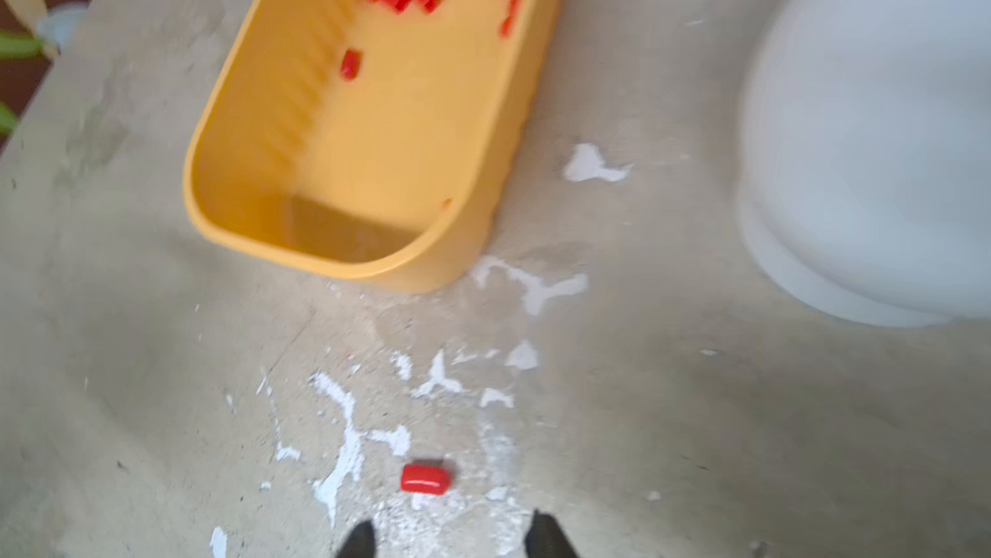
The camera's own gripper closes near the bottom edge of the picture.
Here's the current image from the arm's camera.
How far must the jaws travel forward to reach the level of the yellow tub at pixel 346,179, in cm? Answer in JSON.
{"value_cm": 20.0}
Left or right of the claw is the yellow tub at pixel 346,179? Answer in JSON.
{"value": "left"}
up or down, gripper frame, gripper line to the yellow tub at pixel 346,179, how far
(in cm) Answer in JSON. Positive means up.
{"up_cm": 3.1}
